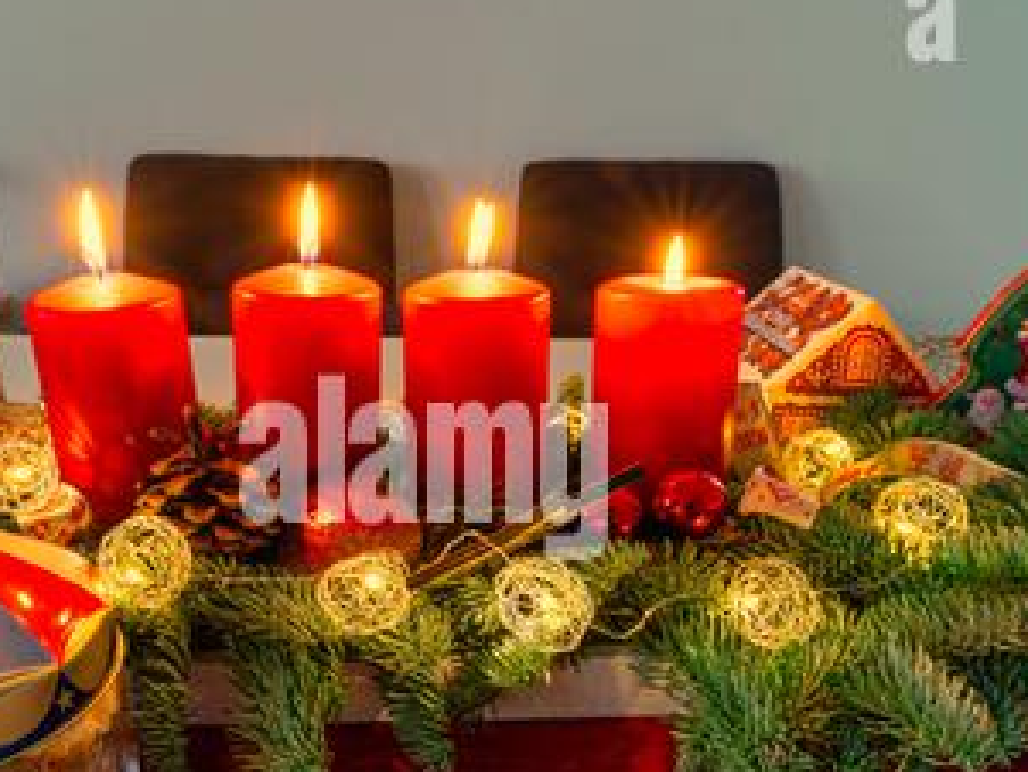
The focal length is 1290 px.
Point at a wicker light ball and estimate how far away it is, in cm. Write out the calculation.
Location: (544, 602)
Opposite edges: (500, 572), (582, 637)
Size in the image = sqrt((582 - 500)^2 + (637 - 572)^2) = 105 px
Real size ≈ 4.5 cm
Distance = focal length * real size / size in the image = 1290 * 4.5 / 105 = 55.3 cm
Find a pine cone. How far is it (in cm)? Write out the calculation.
Location: (206, 493)
Opposite edges: (179, 449), (247, 555)
Size in the image = sqrt((247 - 179)^2 + (555 - 449)^2) = 126 px
Real size ≈ 6.1 cm
Distance = focal length * real size / size in the image = 1290 * 6.1 / 126 = 62.5 cm
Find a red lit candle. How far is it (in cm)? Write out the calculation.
Location: (110, 374)
Opposite edges: (90, 193), (121, 517)
Size in the image = sqrt((121 - 90)^2 + (517 - 193)^2) = 325 px
Real size ≈ 16.3 cm
Distance = focal length * real size / size in the image = 1290 * 16.3 / 325 = 64.7 cm
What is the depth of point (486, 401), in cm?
63.9
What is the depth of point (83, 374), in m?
0.637
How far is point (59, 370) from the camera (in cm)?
63.8
